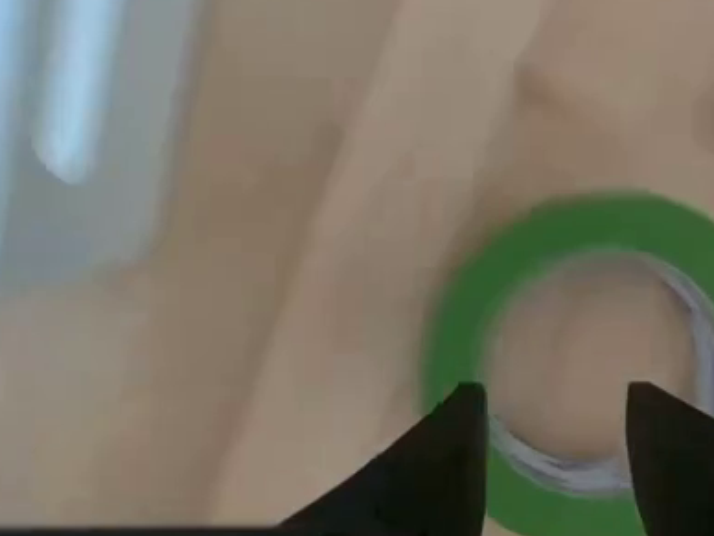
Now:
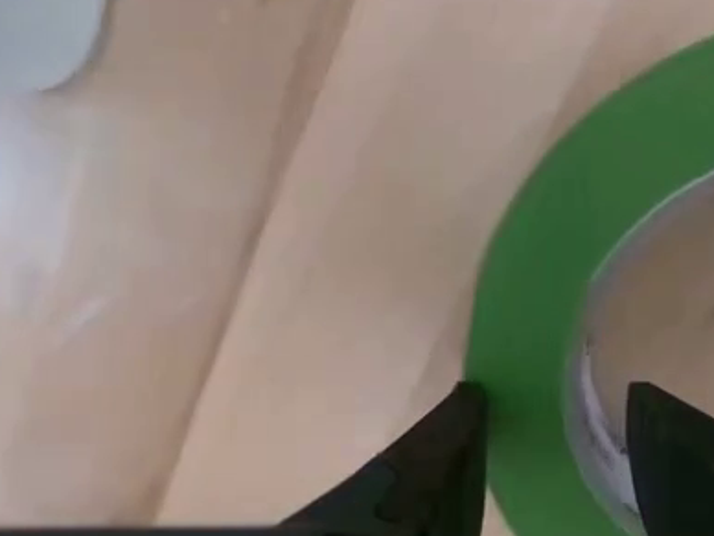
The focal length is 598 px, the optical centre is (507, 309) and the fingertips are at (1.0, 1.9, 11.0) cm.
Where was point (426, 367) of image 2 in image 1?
[385, 411]
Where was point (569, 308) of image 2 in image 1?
[475, 360]
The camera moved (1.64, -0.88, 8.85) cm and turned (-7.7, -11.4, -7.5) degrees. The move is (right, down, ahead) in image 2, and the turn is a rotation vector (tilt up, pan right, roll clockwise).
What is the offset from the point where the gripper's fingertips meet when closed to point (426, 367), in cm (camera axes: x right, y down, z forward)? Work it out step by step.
Same point in image 1: (385, 411)
Lens distortion: small
Corrected for the turn = (385, 411) rotated by (7.7, 11.4, 7.5) degrees = (500, 320)
Parallax in x = 500 - 426 = 74 px
Pixels from centre = 500 - 507 = -7 px
Depth = (focal length * move right - pixels from centre * move ahead) / parallax = (598 * 1.64 - (-7) * 8.85) / 74 = (980.72 - (-61.95)) / 74 = 1042.67 / 74 = 14.1 cm
Right of the camera = (x - centre x) * depth / focal length = (426 - 507) * 14.1 / 598 = -1.9 cm
Down from the camera = (y - centre y) * depth / focal length = (367 - 309) * 14.1 / 598 = 1.4 cm
Offset = (right, down, depth) - fingertips = (-1.9, 1.4, 14.1) - (1.0, 1.9, 11.0) = (-2.9, -0.5, 3.1) cm
Between the fingers? no
